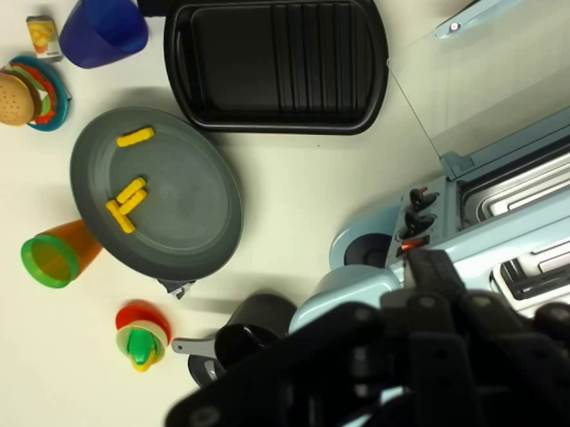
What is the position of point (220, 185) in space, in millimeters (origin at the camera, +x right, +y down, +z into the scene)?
(-84, -37, 642)

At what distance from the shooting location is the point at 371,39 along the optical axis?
19.53 inches

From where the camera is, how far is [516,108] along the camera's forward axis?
484 millimetres

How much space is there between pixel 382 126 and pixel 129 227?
39.3 centimetres

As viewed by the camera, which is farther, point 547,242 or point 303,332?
point 547,242

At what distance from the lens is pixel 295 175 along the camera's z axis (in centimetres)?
60.5

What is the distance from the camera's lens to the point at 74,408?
0.974 m

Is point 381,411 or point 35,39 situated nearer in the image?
point 381,411

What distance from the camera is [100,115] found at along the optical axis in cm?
63.0

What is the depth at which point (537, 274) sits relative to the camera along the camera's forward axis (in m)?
0.419

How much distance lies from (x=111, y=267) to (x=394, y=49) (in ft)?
1.765

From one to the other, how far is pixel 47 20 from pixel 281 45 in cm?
30.1

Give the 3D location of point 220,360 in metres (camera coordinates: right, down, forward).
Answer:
(-0.089, 0.206, 0.674)

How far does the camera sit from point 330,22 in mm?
512

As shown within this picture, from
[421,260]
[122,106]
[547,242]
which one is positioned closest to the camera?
[421,260]

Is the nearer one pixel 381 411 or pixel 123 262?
pixel 381 411

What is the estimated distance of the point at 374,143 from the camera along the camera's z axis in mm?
553

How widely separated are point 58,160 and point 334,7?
456 millimetres

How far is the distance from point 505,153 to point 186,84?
37.4 cm

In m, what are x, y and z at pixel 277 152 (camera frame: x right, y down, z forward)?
(-0.008, -0.077, 0.601)

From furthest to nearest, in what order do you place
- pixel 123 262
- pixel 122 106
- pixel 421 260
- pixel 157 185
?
pixel 123 262
pixel 157 185
pixel 122 106
pixel 421 260

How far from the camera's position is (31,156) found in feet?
2.403

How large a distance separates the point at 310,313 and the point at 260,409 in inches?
13.46
